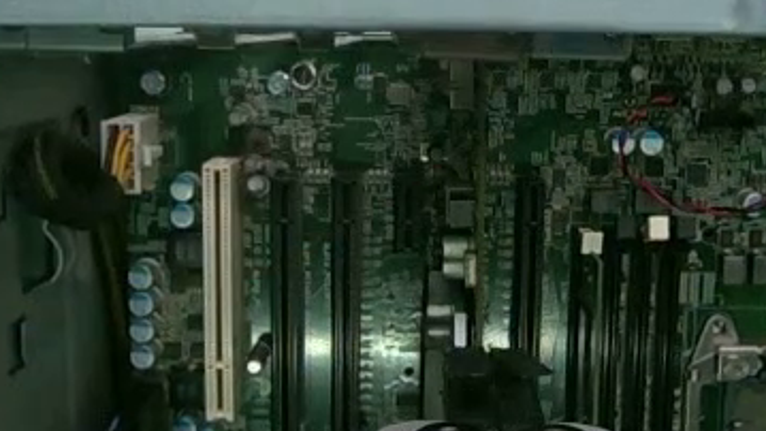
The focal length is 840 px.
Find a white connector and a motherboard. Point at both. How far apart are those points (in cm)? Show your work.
White connector: pixel (144, 126), depth ≈ 26.3 cm
Motherboard: pixel (643, 237), depth ≈ 27.8 cm
Difference in the image plane ≈ 16.4 cm
Depth difference = 27.8 - 26.3 = 1.5 cm
Total distance = √(difference in the image plane² + depth difference²) = √(16.4² + 1.5²) = 16.5 cm
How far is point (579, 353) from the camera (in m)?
0.288
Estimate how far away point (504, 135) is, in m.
0.284
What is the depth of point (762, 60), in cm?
28.2
